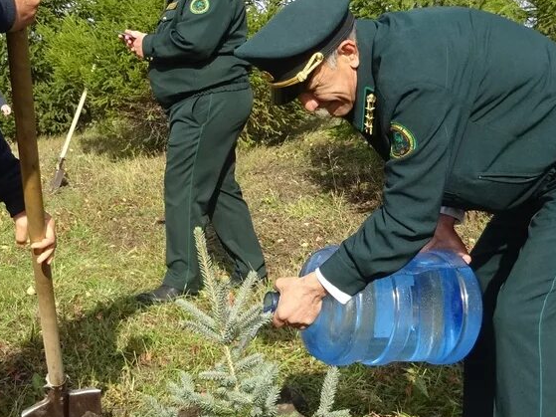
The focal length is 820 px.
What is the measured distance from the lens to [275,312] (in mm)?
2507

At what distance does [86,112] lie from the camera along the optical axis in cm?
1297

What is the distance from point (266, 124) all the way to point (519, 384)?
8.41m

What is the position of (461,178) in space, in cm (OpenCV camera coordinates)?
(57, -10, 262)

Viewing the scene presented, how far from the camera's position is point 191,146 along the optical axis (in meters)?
5.11

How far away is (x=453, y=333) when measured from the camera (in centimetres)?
344

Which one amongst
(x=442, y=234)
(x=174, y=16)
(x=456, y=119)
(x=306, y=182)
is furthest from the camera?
(x=306, y=182)

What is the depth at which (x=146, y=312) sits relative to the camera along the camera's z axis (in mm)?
4875

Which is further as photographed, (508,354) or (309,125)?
(309,125)

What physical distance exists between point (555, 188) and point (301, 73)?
920mm

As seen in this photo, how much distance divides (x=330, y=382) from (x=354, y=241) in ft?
1.76

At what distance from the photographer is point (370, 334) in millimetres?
3462

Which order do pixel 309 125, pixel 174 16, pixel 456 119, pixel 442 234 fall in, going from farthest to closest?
pixel 309 125 → pixel 174 16 → pixel 442 234 → pixel 456 119

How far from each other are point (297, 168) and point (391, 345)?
5.68 metres

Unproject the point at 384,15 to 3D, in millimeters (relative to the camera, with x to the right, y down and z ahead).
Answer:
(318, -583, 2492)

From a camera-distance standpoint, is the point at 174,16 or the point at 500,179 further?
the point at 174,16

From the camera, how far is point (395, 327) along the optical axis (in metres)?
3.57

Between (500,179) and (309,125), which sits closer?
(500,179)

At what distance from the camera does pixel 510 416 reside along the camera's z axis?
100 inches

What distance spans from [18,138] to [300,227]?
14.3ft

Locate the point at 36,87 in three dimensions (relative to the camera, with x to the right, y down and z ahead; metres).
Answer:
(-4.01, -2.01, 13.33)

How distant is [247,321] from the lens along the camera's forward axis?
8.36 feet

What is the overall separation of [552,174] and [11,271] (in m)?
4.33
